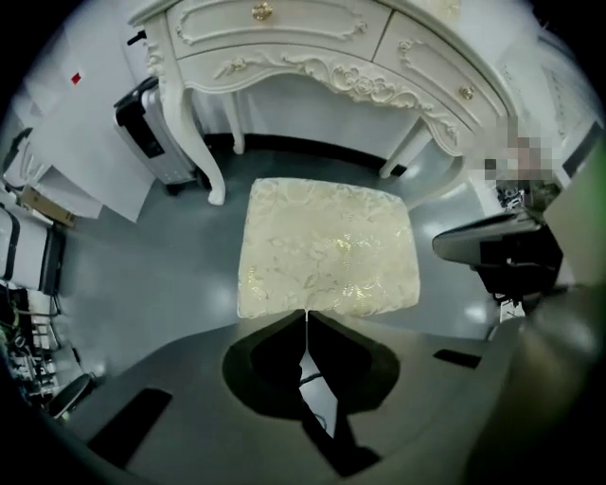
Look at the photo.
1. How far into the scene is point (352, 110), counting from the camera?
0.536 meters
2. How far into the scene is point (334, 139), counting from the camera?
0.714 meters
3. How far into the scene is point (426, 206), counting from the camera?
0.837 meters
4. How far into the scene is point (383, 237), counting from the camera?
0.241 meters
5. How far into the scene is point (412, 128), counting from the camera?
0.518 meters
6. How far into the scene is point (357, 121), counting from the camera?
0.590 meters
